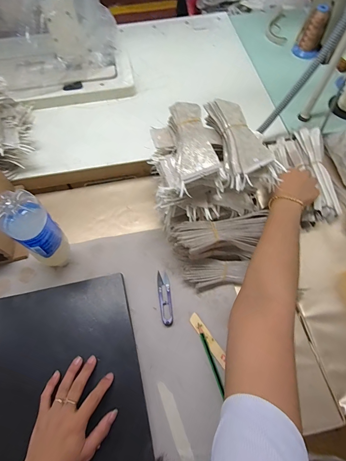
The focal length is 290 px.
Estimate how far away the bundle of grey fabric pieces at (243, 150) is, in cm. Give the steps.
Endpoints: (219, 99), (251, 188)
Physical size ≈ 16.1 cm
Apparent size = √((251 − 219)² + (188 − 99)²) = 95 px
Depth = focal length × physical size / apparent size = 290 × 16.1 / 95 = 49.1 cm
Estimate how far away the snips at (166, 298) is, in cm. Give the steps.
Endpoints: (160, 270), (167, 326)
Physical size ≈ 10.4 cm
Apparent size = √((167 − 160)² + (326 − 270)²) = 56 px
Depth = focal length × physical size / apparent size = 290 × 10.4 / 56 = 53.9 cm
